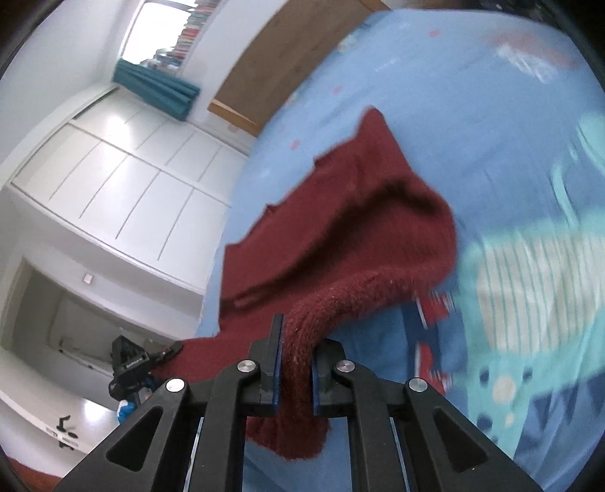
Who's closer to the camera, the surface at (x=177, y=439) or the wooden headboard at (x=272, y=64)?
the surface at (x=177, y=439)

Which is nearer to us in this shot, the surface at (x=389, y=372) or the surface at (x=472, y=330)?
the surface at (x=472, y=330)

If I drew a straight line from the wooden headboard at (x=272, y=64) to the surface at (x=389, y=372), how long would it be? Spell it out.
two hundred one centimetres

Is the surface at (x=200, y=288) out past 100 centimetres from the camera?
yes

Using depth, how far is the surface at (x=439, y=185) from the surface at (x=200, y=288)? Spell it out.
one hundred thirty-nine centimetres

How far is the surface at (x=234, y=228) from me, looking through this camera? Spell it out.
eighty-seven centimetres

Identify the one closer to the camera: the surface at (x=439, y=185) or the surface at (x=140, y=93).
the surface at (x=439, y=185)

